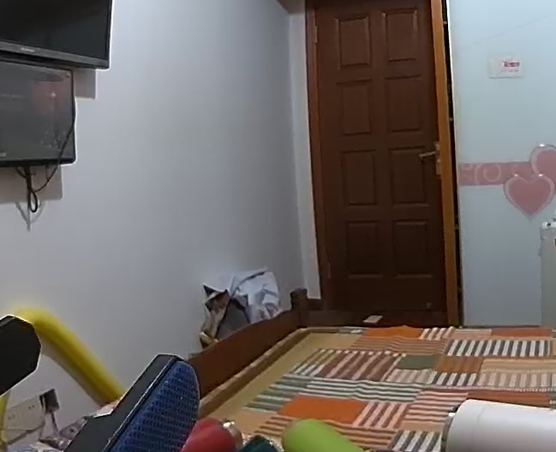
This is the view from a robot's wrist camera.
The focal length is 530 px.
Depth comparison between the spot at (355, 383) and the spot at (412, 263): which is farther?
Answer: the spot at (412, 263)
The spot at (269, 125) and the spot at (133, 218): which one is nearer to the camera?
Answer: the spot at (133, 218)
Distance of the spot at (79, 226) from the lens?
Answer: ~1.70 meters
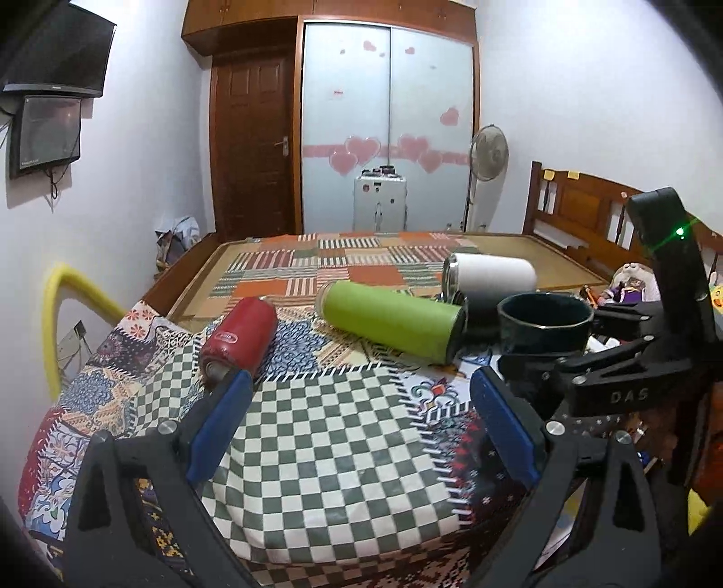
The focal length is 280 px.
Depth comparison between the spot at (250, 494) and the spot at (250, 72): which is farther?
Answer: the spot at (250, 72)
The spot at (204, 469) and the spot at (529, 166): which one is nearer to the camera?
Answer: the spot at (204, 469)
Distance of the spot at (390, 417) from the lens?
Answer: ~0.23 meters
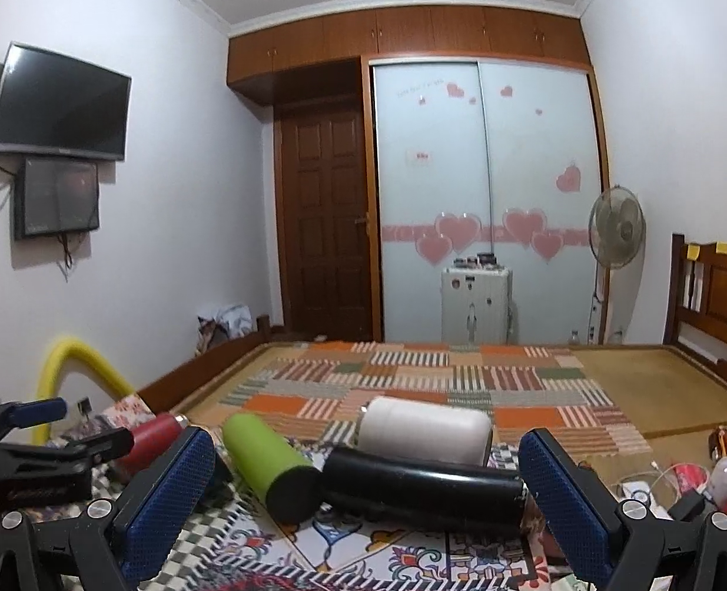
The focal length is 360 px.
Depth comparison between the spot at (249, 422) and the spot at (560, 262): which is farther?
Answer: the spot at (560, 262)
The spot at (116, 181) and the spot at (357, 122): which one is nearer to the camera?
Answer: the spot at (116, 181)
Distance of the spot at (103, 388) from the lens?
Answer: ~1.26 meters
